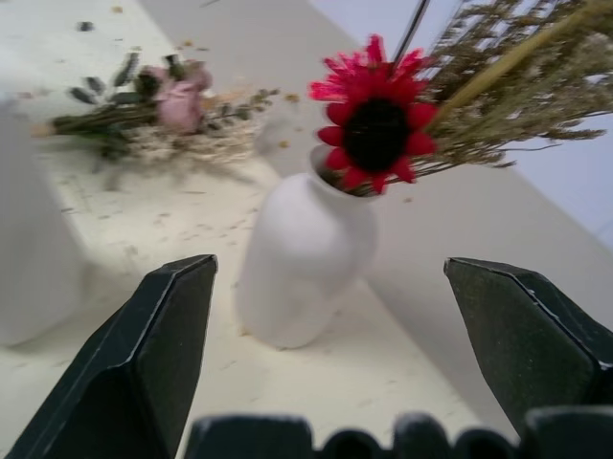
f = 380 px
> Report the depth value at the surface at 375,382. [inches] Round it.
The camera is 12in from the surface at 375,382.
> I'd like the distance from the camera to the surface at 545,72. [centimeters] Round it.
Its depth is about 12cm.
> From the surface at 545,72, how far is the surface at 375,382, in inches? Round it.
approx 10in
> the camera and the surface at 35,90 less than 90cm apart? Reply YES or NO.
YES
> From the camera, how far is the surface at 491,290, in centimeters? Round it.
8cm from the camera.
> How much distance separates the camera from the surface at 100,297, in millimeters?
It's about 261mm away.
